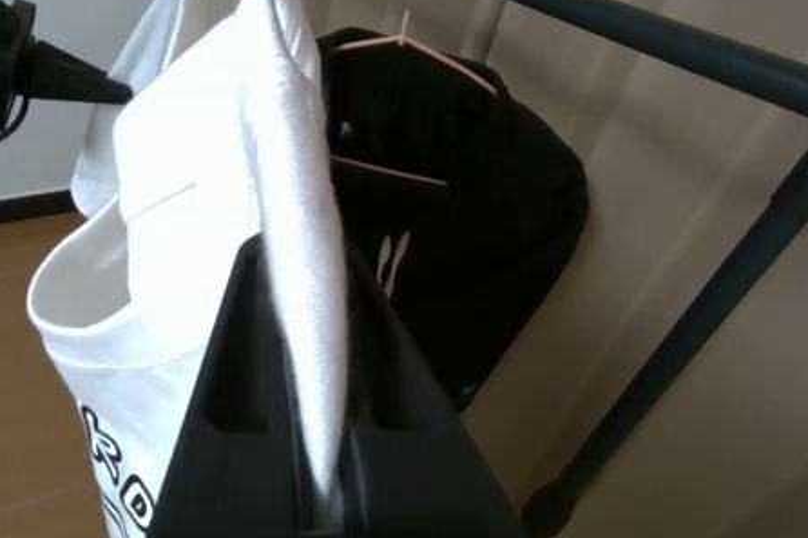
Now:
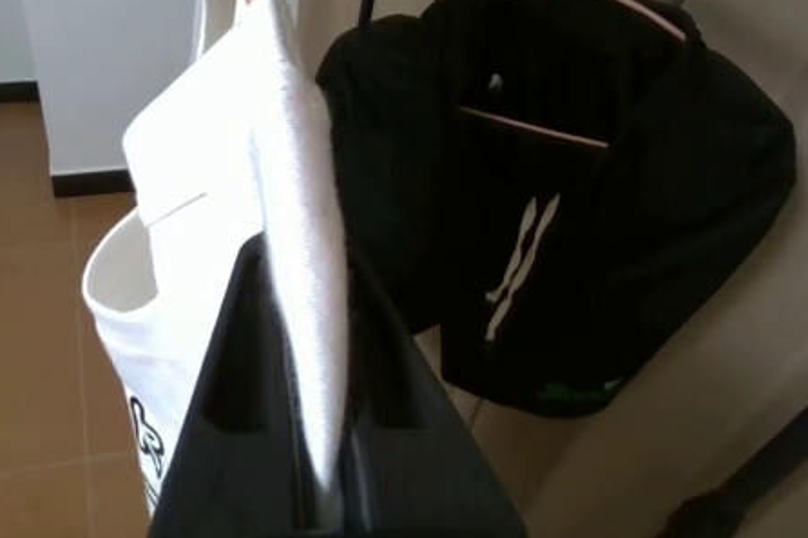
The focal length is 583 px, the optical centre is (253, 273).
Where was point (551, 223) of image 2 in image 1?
[404, 256]
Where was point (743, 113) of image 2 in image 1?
[546, 155]
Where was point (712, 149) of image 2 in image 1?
[526, 186]
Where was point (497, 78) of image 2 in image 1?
[347, 125]
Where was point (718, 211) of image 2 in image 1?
[536, 236]
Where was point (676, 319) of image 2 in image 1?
[513, 327]
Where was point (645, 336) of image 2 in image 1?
[491, 343]
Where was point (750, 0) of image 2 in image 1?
[542, 53]
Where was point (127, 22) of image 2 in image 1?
out of view
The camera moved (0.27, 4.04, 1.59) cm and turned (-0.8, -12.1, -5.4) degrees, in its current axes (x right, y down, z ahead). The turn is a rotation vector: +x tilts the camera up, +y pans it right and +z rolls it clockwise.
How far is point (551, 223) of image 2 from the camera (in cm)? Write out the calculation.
Match in image 1: (404, 256)
Lens distortion: small
Without the rotation = (404, 256) rotated by (0.8, 12.1, 5.4) degrees = (547, 268)
Disparity in y = 268 - 223 = 45 px
Pixels from centre = 268 - 273 = -5 px
Depth = (focal length * move down - pixels from centre * move ahead) / disparity = (583 * 4.04 - (-5) * 1.59) / 45 = (2355.32 - (-7.95)) / 45 = 2363.27 / 45 = 52.5 cm
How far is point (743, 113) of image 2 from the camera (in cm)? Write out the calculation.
Match in image 1: (546, 155)
Lens distortion: too large to triangulate
Estimated depth: about 44.7 cm
